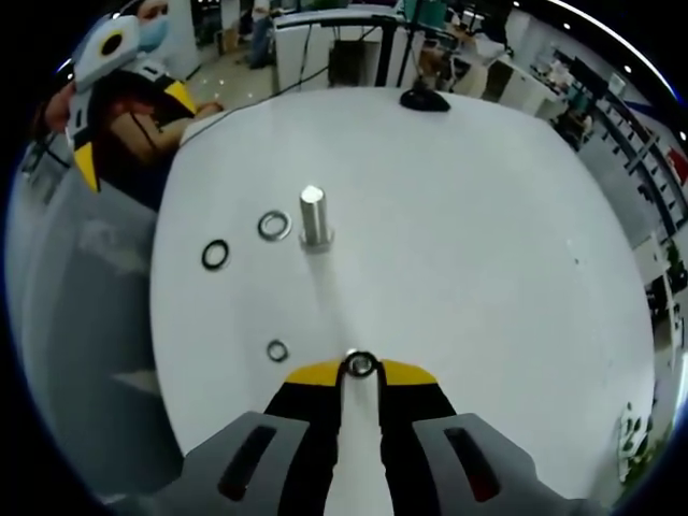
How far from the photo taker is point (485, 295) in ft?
0.68

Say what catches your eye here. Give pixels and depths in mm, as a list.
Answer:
- small washer (360, 364): 126 mm

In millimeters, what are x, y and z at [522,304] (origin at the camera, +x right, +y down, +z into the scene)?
(196, 48, 204)

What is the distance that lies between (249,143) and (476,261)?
33.9cm

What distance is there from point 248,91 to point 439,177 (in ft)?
8.68

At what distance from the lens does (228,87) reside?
1887 mm

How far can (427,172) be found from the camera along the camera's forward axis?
0.27 metres

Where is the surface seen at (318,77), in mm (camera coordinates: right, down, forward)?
(-276, -1565, 1448)

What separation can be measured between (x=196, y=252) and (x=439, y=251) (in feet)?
0.85

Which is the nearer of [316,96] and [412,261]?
[412,261]

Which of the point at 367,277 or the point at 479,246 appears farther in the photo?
the point at 479,246

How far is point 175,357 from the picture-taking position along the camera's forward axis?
0.518 ft

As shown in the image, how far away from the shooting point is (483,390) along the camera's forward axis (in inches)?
6.51

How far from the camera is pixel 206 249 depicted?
0.676 feet

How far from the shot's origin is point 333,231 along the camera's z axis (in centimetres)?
21.2

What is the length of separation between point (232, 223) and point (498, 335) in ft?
0.99

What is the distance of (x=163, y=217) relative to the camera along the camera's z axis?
221 mm

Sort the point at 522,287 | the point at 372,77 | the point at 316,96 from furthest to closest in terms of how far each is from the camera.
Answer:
1. the point at 372,77
2. the point at 316,96
3. the point at 522,287
